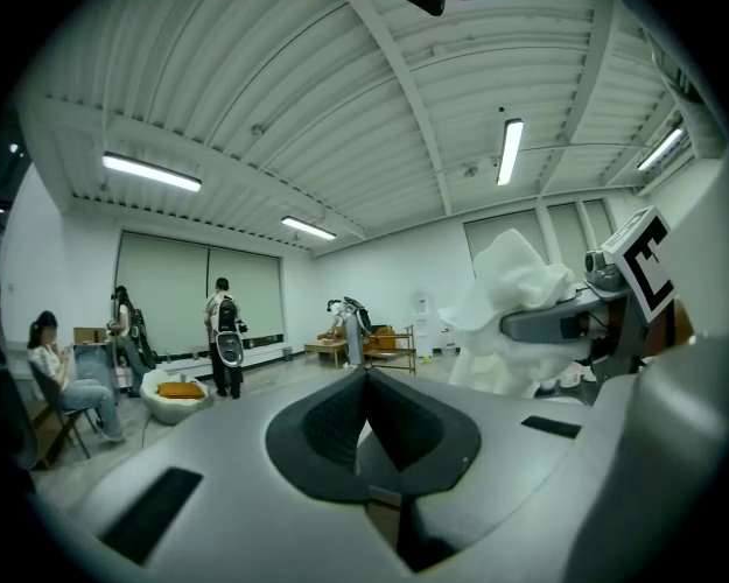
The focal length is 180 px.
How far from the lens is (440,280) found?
3437 mm

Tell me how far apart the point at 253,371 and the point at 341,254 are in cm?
344.4

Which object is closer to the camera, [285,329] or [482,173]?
[482,173]

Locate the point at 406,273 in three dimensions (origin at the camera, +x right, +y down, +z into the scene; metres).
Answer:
(0.918, -0.395, 3.776)

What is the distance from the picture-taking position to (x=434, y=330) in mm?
3440

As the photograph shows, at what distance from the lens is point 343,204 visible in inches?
113.79

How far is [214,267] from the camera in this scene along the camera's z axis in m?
2.927

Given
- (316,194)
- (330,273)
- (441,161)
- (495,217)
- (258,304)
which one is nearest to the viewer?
(441,161)

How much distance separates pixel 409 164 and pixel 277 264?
3798 millimetres

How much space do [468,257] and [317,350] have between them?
11.630 ft

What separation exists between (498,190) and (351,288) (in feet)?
12.672

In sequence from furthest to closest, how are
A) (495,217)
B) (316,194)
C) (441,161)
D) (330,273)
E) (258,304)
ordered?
(330,273) → (258,304) → (495,217) → (316,194) → (441,161)

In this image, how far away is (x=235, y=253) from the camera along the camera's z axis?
131.13 inches

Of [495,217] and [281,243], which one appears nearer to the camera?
[495,217]

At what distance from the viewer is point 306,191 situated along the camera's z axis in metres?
2.369

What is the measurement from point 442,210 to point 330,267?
3130 mm

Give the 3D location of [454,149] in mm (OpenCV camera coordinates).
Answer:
(1142, -1788, 1703)

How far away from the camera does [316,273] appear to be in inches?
196.90

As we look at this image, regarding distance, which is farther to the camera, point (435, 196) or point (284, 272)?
point (284, 272)

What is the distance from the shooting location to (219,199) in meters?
2.091

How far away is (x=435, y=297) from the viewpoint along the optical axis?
3.468 m

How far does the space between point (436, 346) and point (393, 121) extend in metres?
3.718

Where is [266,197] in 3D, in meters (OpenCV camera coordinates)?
(-1.535, -1.457, 2.336)
